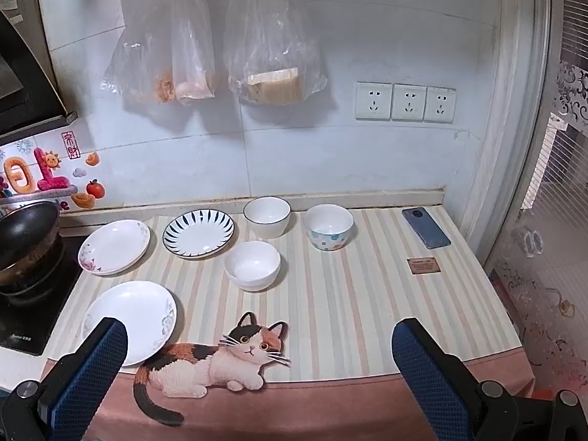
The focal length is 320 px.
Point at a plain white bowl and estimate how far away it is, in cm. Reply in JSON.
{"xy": [251, 265], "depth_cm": 70.6}
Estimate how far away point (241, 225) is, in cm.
82.6
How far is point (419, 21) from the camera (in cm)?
52.7
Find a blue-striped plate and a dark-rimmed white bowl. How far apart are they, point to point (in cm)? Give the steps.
Blue-striped plate: pixel (198, 233), depth ≈ 81.3 cm
Dark-rimmed white bowl: pixel (267, 216), depth ≈ 78.8 cm
Difference in the image plane ≈ 18.0 cm
Depth difference = 81.3 − 78.8 = 2.5 cm
Straight-line distance = √(difference in the image plane² + depth difference²) = √(18.0² + 2.5²) = 18.2 cm
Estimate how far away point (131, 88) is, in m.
0.580
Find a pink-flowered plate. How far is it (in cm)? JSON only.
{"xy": [114, 246], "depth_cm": 80.3}
